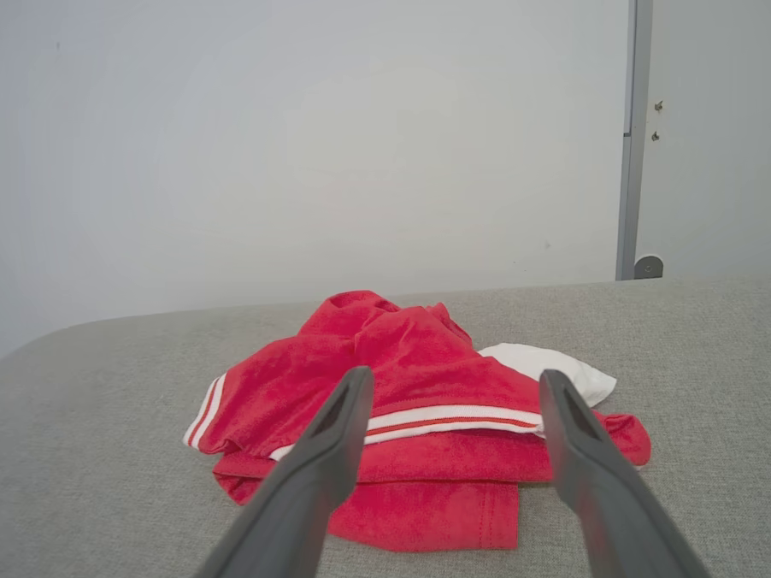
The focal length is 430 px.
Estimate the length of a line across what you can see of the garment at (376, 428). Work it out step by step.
True size: about 14.2 cm
Edge pixels: (341, 535), (416, 307)
Apparent size = sqrt((416 - 341)^2 + (535 - 307)^2) = 240 px
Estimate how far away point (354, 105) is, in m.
0.59
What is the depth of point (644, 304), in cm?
38.0
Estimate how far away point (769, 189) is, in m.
0.63
